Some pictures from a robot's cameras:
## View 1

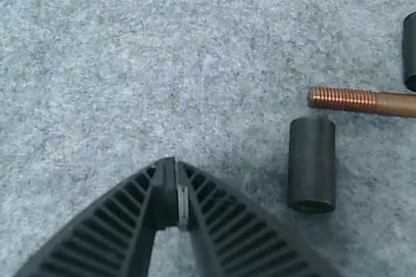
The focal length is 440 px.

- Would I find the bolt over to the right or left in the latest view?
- right
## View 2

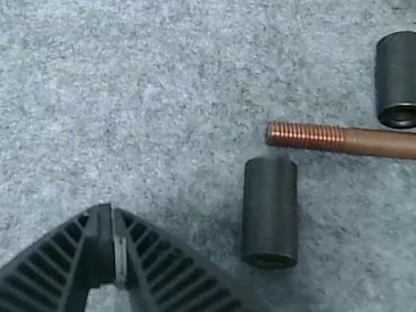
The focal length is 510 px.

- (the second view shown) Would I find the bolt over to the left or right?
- right
